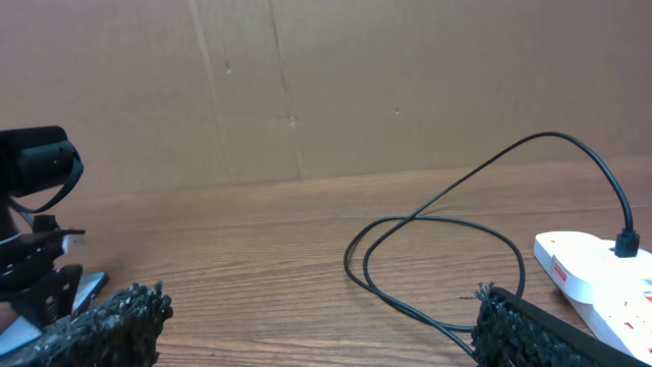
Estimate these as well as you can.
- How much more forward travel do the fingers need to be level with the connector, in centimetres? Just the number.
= 14.9
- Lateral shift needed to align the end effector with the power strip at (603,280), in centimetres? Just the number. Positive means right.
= +22.0
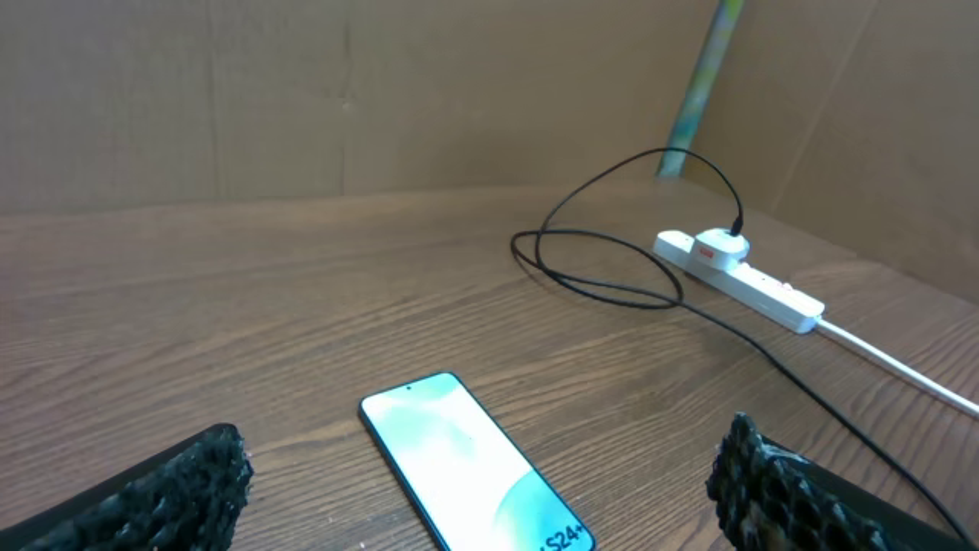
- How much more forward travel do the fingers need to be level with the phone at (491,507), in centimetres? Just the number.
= 12.2
